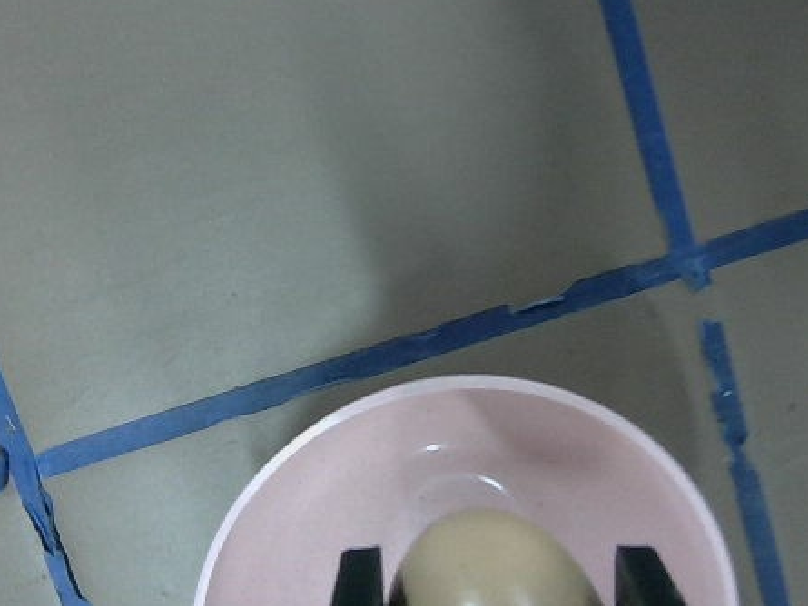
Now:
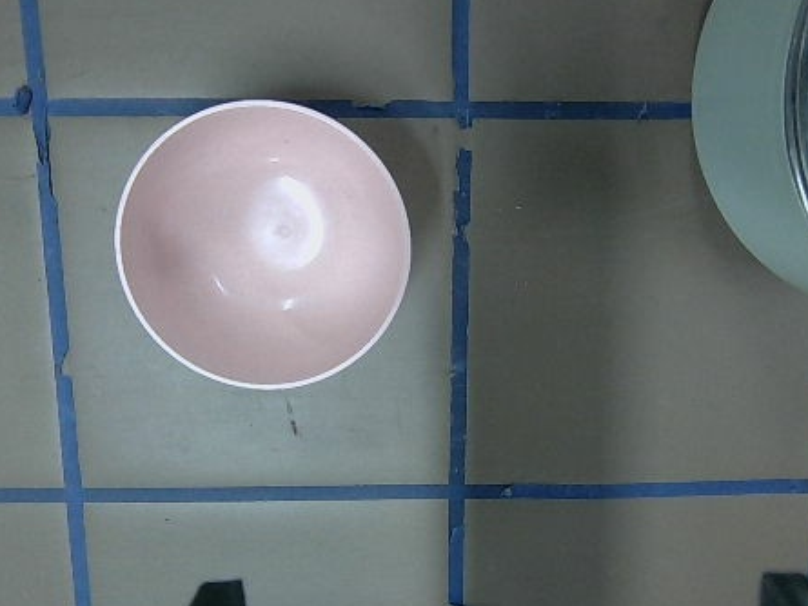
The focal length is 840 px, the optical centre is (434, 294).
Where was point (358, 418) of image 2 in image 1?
out of view
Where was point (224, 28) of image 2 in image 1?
[274, 258]
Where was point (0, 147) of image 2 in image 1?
out of view
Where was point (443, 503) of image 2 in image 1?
out of view
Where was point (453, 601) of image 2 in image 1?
out of view
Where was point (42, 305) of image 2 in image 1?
out of view
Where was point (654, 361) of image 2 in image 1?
out of view
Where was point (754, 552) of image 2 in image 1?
out of view
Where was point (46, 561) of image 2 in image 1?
out of view
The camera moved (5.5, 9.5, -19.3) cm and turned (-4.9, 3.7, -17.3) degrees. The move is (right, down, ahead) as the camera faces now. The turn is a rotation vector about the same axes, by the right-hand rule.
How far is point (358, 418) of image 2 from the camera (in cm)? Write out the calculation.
Same point in image 1: out of view, so can't triangulate
Depth ≈ 52.3 cm
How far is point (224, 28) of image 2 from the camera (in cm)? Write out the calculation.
Same point in image 1: (274, 258)
Lens distortion: small
With the camera's turn undone = (274, 258) rotated by (4.9, -3.7, 17.3) degrees = (245, 130)
Disparity in y = 130 - 28 = 102 px
Pixels from centre = 130 - 294 = -164 px
Depth = (focal length * move down - pixels from centre * move ahead) / disparity = (840 * 9.5 - (-164) * (-19.3)) / 102 = (7980 - 3165.2) / 102 = 4814.8 / 102 = 47.2 cm
